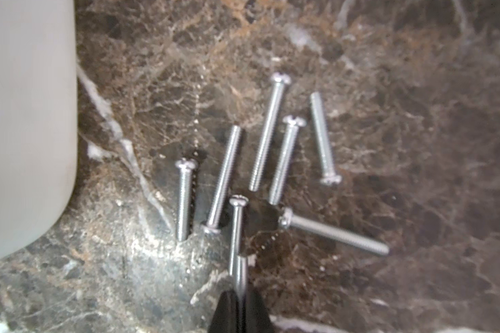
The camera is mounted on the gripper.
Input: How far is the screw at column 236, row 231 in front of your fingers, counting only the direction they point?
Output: Along where the gripper points, the separation between its tips and the screw at column 236, row 231 is 0.015 m.
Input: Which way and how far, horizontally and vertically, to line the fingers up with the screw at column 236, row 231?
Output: Centering the claw on the screw at column 236, row 231 means moving it 0.001 m to the left and 0.024 m up.
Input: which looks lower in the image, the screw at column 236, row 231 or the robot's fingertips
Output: The robot's fingertips are lower in the image.
